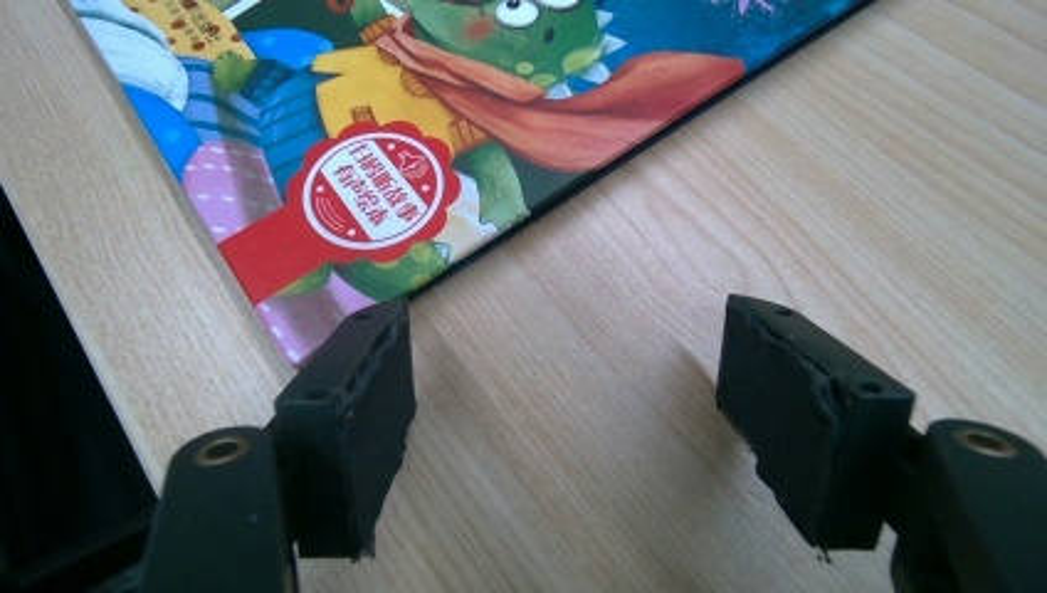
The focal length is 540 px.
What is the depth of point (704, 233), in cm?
12.4
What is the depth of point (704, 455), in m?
0.103
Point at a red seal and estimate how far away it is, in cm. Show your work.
Pixel: (376, 191)
Edge pixels: (231, 269), (450, 150)
Size in the image = √((450 − 231)² + (269 − 150)²) = 249 px
Physical size ≈ 5.6 cm
Distance = focal length × physical size ÷ size in the image = 540 × 5.6 ÷ 249 = 12.1 cm
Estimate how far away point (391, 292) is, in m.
0.114
